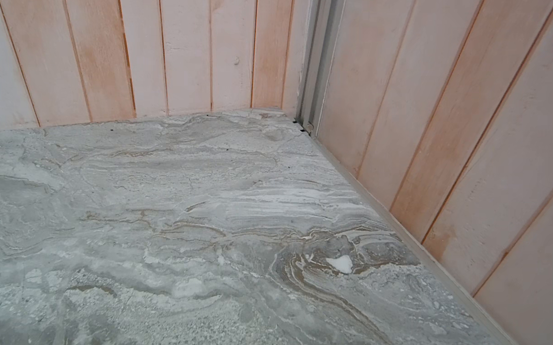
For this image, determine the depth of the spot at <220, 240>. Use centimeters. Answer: Approximately 27.1 cm
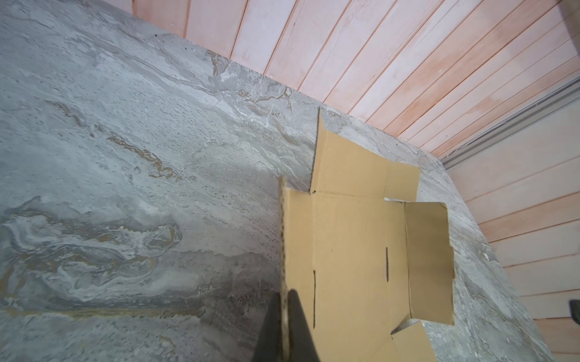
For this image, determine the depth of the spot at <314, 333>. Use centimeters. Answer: Approximately 14.8 cm
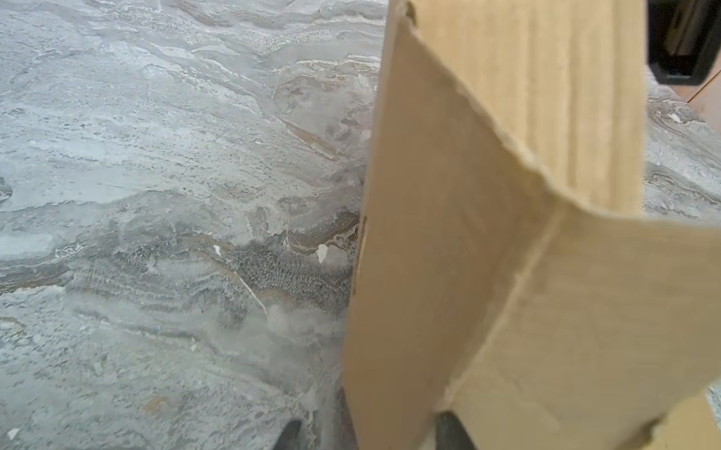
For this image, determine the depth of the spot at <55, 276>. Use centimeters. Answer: Approximately 21.3 cm
